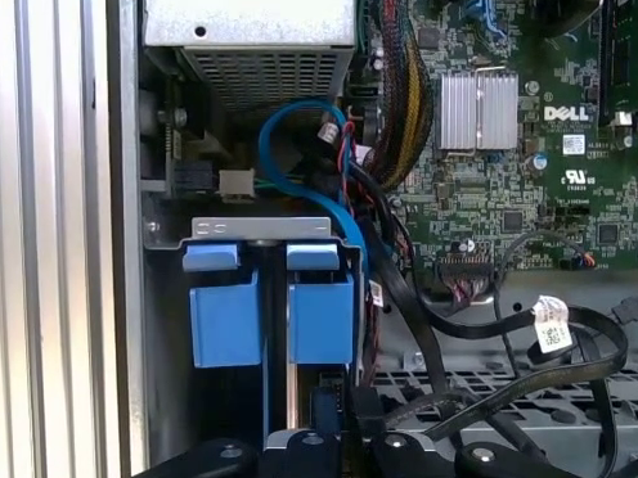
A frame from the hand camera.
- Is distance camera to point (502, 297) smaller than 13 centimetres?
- no
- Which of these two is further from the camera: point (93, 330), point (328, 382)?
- point (93, 330)
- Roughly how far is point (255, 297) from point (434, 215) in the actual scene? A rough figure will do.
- around 17 centimetres
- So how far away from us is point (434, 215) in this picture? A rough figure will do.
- around 30 centimetres
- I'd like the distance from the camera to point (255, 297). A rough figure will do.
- around 16 centimetres
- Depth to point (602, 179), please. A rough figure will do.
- around 30 centimetres
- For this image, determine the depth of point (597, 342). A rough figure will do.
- around 31 centimetres
